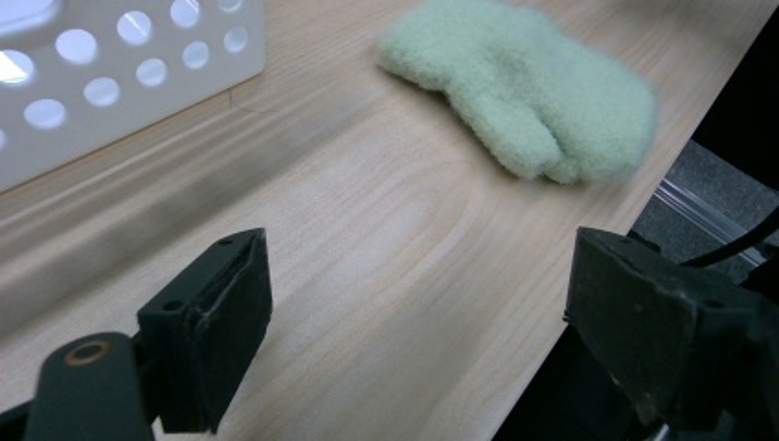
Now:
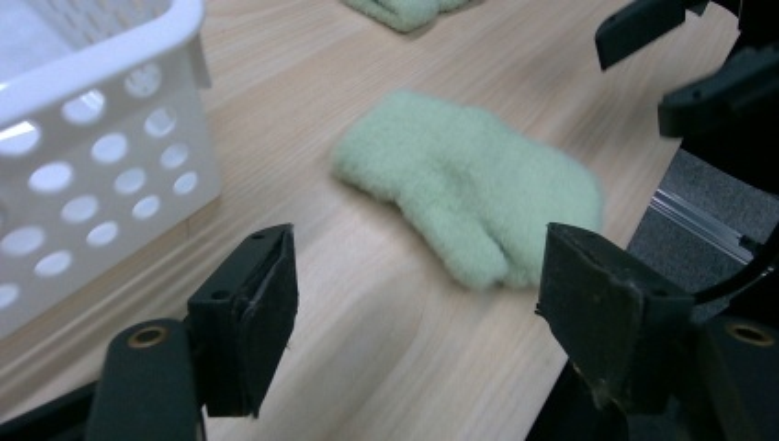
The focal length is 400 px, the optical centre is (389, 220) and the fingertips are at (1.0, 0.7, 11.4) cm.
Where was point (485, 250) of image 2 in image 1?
[538, 133]
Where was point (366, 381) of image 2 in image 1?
[412, 252]
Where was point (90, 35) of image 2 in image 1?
out of view
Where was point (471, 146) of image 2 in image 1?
[525, 37]
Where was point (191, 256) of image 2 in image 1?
[233, 124]
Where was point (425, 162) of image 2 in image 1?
[477, 51]
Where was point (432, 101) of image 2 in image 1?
[484, 1]
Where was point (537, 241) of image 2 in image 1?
[591, 129]
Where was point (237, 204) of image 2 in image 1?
[280, 83]
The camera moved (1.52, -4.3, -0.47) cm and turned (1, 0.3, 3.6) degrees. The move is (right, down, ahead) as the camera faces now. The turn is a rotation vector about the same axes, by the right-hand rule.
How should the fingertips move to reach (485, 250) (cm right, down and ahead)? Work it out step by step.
Match in image 1: (538, 133)
Lens distortion: small
Without the rotation = (538, 133) rotated by (-1, -0.3, -3.6) degrees = (530, 131)
Parallax in y = 131 − 250 = -119 px
Pixels from centre = 131 − 220 = -89 px
Depth = (focal length × move down − pixels from centre × move ahead) / parallax = (400 × (-4.3) − (-89) × (-0.47)) / (-119) = (-1720 − 41.83) / (-119) = -1761.83 / (-119) = 14.8 cm
Right of the camera = (x − centre x) × depth / focal length = (485 − 389) × 14.8 / 400 = 3.6 cm
Down from the camera = (y − centre y) × depth / focal length = (250 − 220) × 14.8 / 400 = 1.1 cm
From the fingertips = (right, down, depth) − fingertips = (3.6, 1.1, 14.8) − (1.0, 0.7, 11.4) = (2.6, 0.4, 3.4) cm
If I closed now, would that point be between the fingertips? no
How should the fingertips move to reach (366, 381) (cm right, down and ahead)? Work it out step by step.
Match in image 1: (412, 252)
Lens distortion: small
Without the rotation = (412, 252) rotated by (-1, -0.3, -3.6) degrees = (412, 258)
Parallax in y = 258 − 381 = -123 px
Pixels from centre = 258 − 220 = 38 px
Depth = (focal length × move down − pixels from centre × move ahead) / parallax = (400 × (-4.3) − 38 × (-0.47)) / (-123) = (-1720 − (-17.86)) / (-123) = -1702.14 / (-123) = 13.8 cm
Right of the camera = (x − centre x) × depth / focal length = (366 − 389) × 13.8 / 400 = -0.8 cm
Down from the camera = (y − centre y) × depth / focal length = (381 − 220) × 13.8 / 400 = 5.6 cm
From the fingertips = (right, down, depth) − fingertips = (-0.8, 5.6, 13.8) − (1.0, 0.7, 11.4) = (-1.8, 4.9, 2.4) cm
If I closed now, would that point be between the fingertips? no
